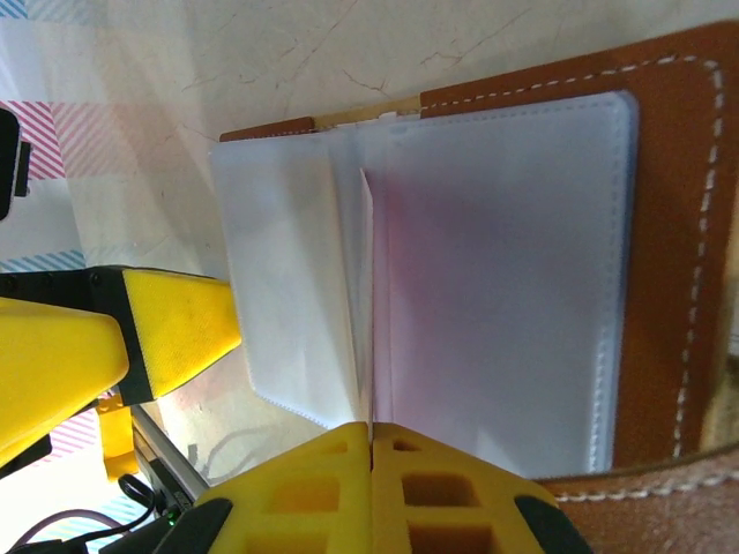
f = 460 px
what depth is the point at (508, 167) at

Approximately 79 millimeters.

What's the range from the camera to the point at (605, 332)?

About 72 millimeters from the camera.

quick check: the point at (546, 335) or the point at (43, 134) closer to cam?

the point at (546, 335)

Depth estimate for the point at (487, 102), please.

Its depth is about 83 millimeters.

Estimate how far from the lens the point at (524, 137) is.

76 millimeters or so.

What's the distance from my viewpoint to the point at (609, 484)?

About 61 millimeters.

